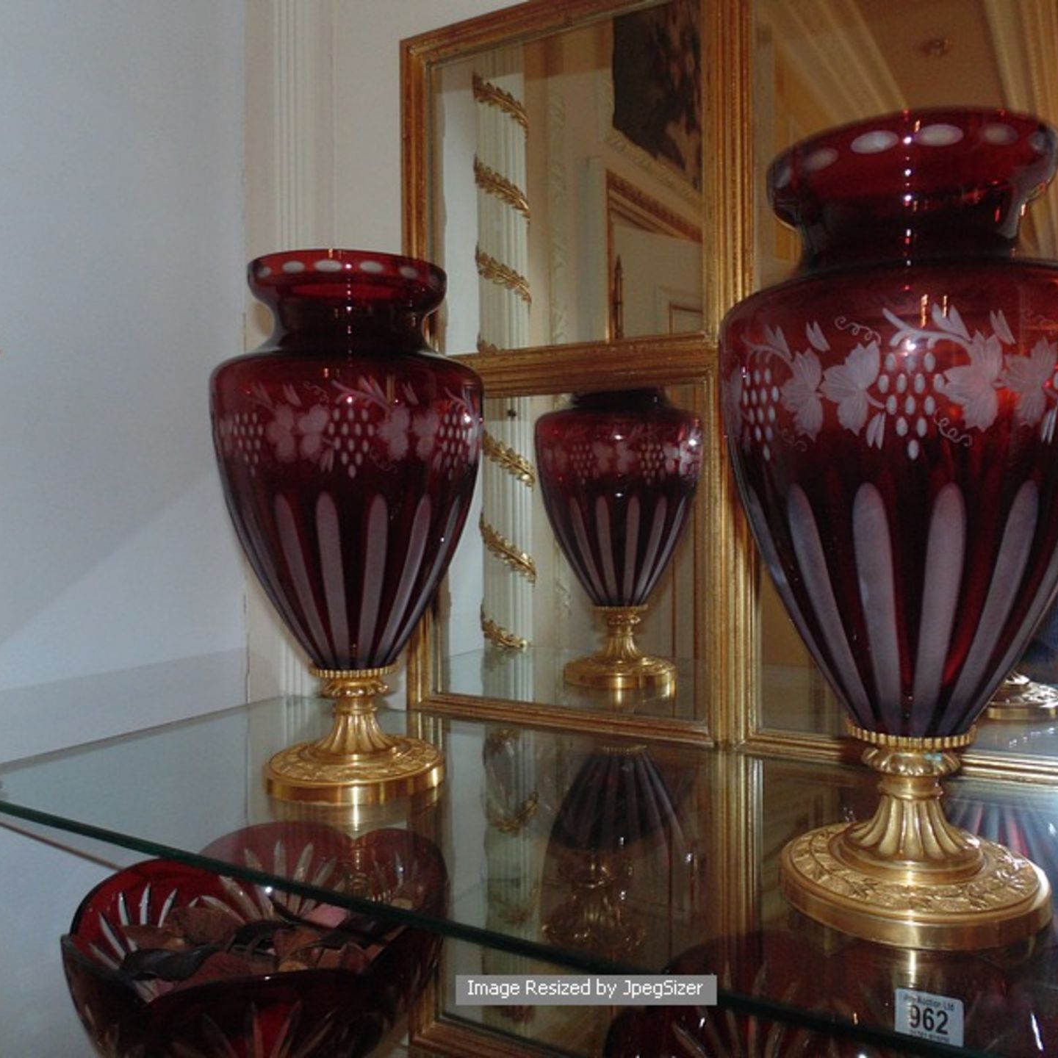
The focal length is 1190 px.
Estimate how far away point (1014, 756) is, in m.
0.839
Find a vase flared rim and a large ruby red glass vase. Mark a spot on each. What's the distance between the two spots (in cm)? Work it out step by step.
Vase flared rim: pixel (920, 153), depth ~ 62.7 cm
Large ruby red glass vase: pixel (918, 477), depth ~ 62.2 cm
Offset in the image plane ~ 17.1 cm
Depth offset = 62.7 - 62.2 = 0.5 cm
Distance = sqrt(offset in the image plane**2 + depth offset**2) = sqrt(17.1**2 + 0.5**2) = 17.1 cm
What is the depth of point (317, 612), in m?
0.893
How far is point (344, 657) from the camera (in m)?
0.914
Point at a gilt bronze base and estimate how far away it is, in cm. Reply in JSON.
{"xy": [915, 862], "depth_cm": 68.3}
